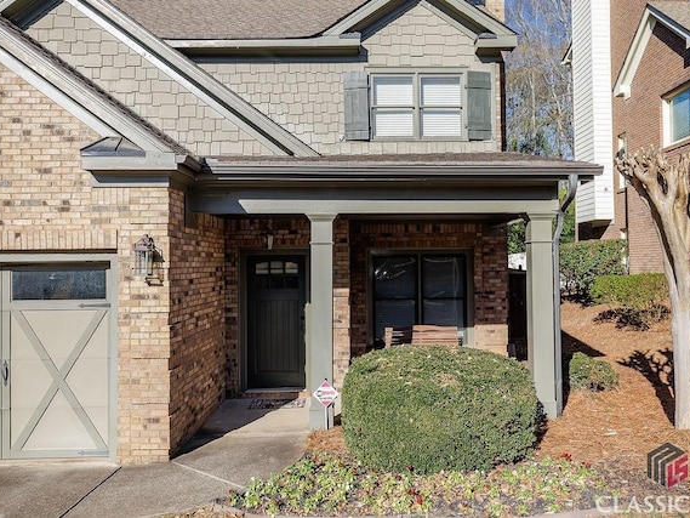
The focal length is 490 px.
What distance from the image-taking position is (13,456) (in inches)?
223

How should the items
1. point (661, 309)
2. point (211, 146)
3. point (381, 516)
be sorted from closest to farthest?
1. point (381, 516)
2. point (211, 146)
3. point (661, 309)

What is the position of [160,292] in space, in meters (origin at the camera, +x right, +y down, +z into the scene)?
(-2.05, 0.38, 5.53)

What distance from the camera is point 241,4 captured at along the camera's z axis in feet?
32.1

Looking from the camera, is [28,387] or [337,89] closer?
[28,387]

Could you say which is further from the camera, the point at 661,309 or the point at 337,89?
the point at 661,309

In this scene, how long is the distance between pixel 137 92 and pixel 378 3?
13.5 feet

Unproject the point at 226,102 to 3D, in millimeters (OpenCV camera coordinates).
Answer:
(-1835, -2422, 7649)

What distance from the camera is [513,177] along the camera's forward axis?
6160mm

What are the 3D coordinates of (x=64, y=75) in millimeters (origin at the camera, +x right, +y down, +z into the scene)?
(-3055, -2000, 5442)

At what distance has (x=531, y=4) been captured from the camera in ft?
88.4

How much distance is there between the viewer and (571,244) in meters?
15.4

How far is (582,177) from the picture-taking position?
6.21 meters

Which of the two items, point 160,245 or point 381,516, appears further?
point 160,245

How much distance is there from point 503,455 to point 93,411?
453 cm

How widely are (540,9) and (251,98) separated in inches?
976

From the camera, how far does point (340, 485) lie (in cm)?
450

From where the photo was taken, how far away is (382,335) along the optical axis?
28.6ft

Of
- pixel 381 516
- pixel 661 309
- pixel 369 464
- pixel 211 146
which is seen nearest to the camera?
pixel 381 516

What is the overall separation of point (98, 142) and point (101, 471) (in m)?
3.55

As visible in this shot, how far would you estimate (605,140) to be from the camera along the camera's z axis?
53.9 ft

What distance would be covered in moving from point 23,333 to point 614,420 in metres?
7.17

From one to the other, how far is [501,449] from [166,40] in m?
8.00
